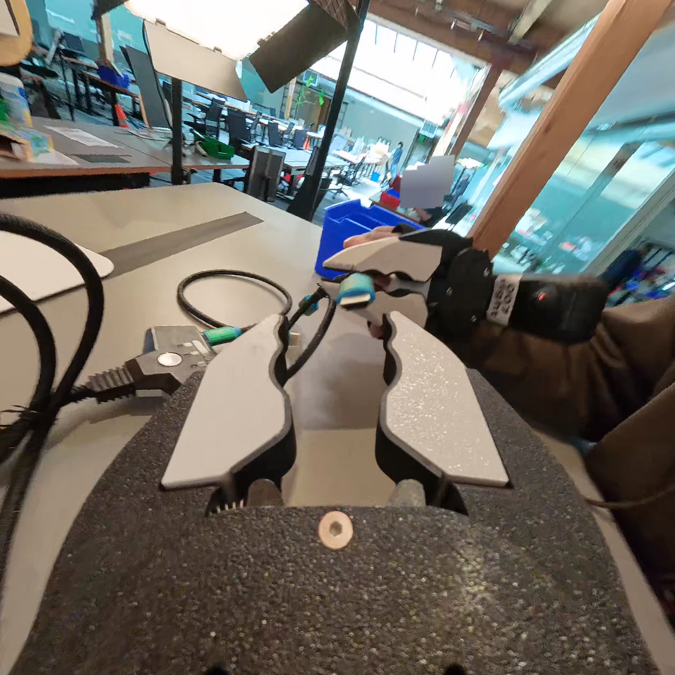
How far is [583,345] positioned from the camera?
0.322 meters

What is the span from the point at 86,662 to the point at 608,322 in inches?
17.24

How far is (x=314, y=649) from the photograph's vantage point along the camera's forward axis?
3.8 centimetres

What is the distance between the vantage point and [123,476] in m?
0.062

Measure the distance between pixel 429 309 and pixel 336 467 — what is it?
14.6cm

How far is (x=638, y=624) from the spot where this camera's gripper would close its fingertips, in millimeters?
319

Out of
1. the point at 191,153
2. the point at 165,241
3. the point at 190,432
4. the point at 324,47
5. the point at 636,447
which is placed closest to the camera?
the point at 190,432

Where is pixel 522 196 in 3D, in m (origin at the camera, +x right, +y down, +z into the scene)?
(0.969, -0.737, 1.482)

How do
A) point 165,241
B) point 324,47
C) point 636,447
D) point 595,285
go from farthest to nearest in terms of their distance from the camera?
point 324,47 > point 165,241 > point 636,447 > point 595,285

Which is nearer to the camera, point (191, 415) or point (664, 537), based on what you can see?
point (191, 415)

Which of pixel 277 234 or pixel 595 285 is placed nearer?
pixel 595 285

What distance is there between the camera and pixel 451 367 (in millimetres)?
93

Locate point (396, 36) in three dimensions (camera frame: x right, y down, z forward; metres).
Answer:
(0.995, -5.052, 4.757)

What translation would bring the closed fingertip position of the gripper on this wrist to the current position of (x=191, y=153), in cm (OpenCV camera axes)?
(-119.1, -148.8, 216.6)

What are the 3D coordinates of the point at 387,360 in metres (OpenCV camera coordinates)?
(0.018, 0.008, 0.103)

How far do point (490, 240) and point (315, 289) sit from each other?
1566 mm

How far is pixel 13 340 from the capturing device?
0.210 metres

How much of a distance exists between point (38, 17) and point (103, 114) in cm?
236.2

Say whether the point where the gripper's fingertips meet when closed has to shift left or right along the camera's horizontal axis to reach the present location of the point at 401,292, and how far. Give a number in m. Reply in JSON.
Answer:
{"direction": "right", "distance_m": 0.050}

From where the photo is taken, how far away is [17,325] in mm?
220

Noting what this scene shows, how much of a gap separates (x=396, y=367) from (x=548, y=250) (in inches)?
205.84

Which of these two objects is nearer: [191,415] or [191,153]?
[191,415]

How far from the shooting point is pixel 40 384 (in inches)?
6.21

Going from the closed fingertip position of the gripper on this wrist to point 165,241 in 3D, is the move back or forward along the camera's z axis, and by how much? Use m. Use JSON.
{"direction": "forward", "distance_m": 0.251}

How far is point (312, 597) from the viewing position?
4.2cm

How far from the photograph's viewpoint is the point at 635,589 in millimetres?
230

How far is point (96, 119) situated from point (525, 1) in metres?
5.976
